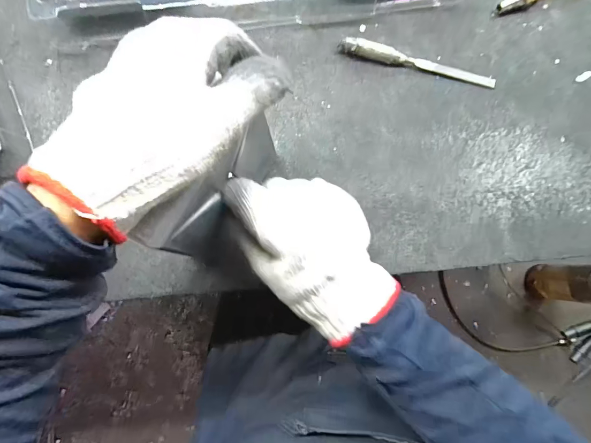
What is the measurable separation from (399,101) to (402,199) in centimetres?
11.0

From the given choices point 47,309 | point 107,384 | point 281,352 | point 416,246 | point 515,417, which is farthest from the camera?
point 107,384

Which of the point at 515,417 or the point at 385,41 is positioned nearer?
the point at 515,417

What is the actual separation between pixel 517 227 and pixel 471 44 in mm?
215

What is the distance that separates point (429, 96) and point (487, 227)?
0.16 m

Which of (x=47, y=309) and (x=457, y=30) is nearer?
(x=47, y=309)

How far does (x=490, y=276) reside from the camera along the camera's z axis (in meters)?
1.14

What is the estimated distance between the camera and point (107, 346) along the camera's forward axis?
3.388 ft

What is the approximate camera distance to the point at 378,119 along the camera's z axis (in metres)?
0.37

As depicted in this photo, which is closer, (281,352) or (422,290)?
(281,352)

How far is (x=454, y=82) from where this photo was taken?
0.38 meters

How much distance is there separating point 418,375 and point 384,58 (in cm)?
31.4

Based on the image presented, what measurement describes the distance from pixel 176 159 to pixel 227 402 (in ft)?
1.15

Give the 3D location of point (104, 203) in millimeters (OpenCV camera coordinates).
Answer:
(-93, -9, 165)

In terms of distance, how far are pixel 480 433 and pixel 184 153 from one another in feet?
0.90

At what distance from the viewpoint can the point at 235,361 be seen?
0.45 m

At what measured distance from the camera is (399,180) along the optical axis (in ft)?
1.18

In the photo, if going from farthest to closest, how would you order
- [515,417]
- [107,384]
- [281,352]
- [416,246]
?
[107,384] → [281,352] → [416,246] → [515,417]

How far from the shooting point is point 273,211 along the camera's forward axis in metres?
0.25

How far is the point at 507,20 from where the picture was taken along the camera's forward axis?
0.39 meters

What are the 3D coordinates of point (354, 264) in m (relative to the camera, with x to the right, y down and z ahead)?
(0.048, 0.034, 0.271)

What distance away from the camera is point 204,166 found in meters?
0.19

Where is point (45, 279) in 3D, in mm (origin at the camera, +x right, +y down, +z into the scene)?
(-124, 29, 168)
